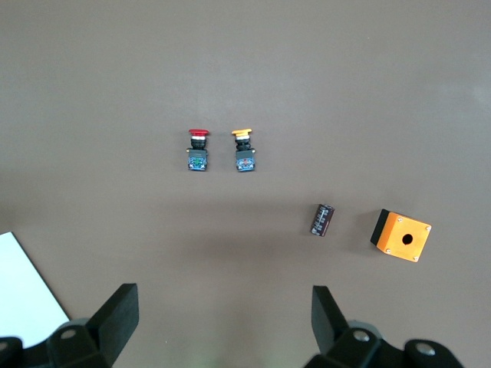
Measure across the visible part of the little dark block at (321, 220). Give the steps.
Real size ≈ 6.4 cm
Opposite edges: (317, 234), (327, 205)
Apparent size = √((327 − 317)² + (234 − 205)²) = 31 px
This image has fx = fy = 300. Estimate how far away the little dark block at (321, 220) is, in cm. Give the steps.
Depth = focal length × real size / apparent size = 300 × 6.4 / 31 = 61.9 cm
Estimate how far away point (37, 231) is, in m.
0.615
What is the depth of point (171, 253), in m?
0.628
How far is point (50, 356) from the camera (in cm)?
10.0
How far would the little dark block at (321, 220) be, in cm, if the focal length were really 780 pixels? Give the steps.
Depth = focal length × real size / apparent size = 780 × 6.4 / 31 = 161.0 cm
